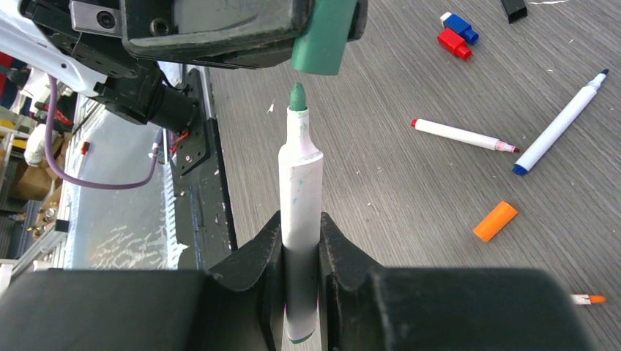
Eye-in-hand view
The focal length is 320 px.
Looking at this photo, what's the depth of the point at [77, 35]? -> ~22.1 cm
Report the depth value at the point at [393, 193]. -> ~28.0 cm
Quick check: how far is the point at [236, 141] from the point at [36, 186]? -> ~411.0 cm
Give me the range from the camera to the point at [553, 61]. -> ~23.2 cm
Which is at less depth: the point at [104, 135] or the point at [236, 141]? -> the point at [236, 141]
